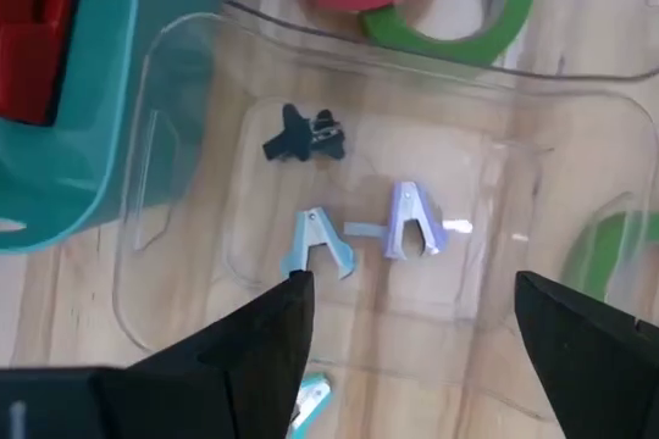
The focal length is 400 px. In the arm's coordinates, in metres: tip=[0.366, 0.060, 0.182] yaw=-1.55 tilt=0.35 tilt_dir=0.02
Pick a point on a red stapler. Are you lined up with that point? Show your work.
Red stapler: pixel (28, 22)
Going straight down, the gripper lands at: (398, 249)
Offset right in the image ≈ -0.236 m
Offset up in the image ≈ 0.150 m
Image right, in the arm's axes = (cos(yaw), sin(yaw)) = (cos(-1.55), sin(-1.55)) = (0.021, -1.000)
Image up, in the arm's axes = (-sin(yaw), cos(yaw)) = (1.000, 0.021)
Move = offset right · image right + offset up · image up = -0.236 · (0.021, -1.000) + 0.150 · (1.000, 0.021) = (0.145, 0.239) m
Target = tip + move = (0.366, 0.060) + (0.145, 0.239) = (0.511, 0.299) m
Distance to move = √(0.145² + 0.239²) = 0.280 m
Lined up (within 0.02 m)? 0.280 ≥ 0.02, so no
